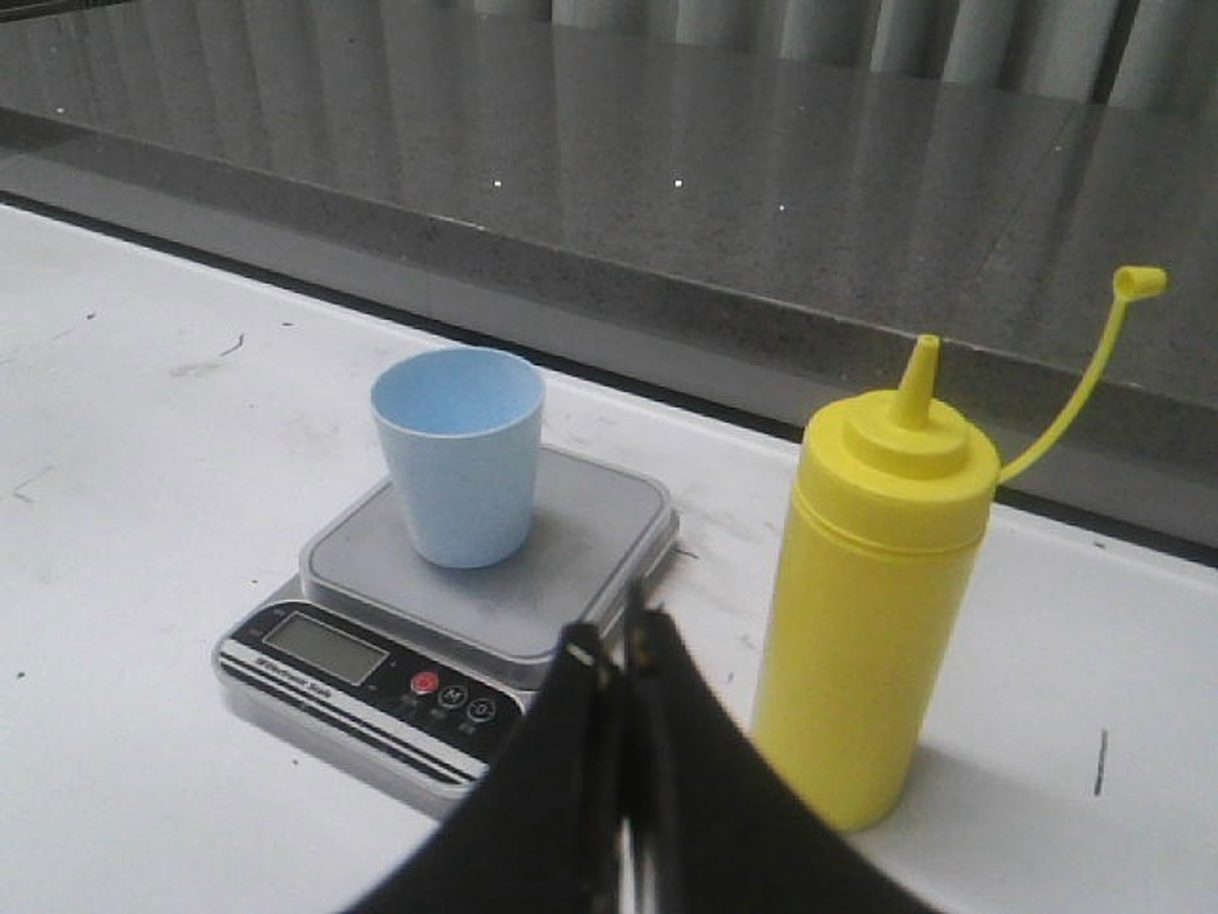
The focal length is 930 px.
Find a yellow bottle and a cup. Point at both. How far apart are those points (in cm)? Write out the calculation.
Yellow bottle: pixel (899, 475), depth ≈ 28.7 cm
Cup: pixel (459, 410), depth ≈ 43.2 cm
Gap in the image plane ≈ 15.9 cm
Depth gap = 43.2 - 28.7 = 14.5 cm
Straight-line distance = sqrt(gap in the image plane^2 + depth gap^2) = sqrt(15.9^2 + 14.5^2) = 21.5 cm
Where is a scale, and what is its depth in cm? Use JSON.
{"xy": [394, 665], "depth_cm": 40.3}
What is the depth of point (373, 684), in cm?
39.4
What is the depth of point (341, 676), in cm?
39.8
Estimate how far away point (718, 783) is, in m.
0.077
